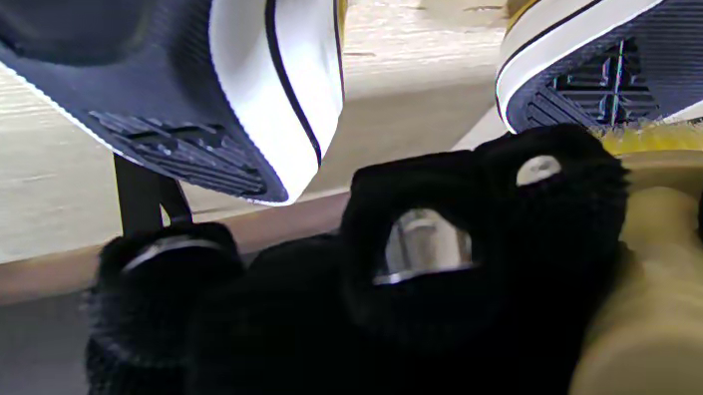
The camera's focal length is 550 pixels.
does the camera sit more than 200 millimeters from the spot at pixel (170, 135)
No
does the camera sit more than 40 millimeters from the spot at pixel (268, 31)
Yes
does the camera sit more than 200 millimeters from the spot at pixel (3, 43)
No
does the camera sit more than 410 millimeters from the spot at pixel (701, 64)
No
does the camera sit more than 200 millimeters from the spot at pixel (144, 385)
No
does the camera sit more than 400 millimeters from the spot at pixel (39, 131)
No
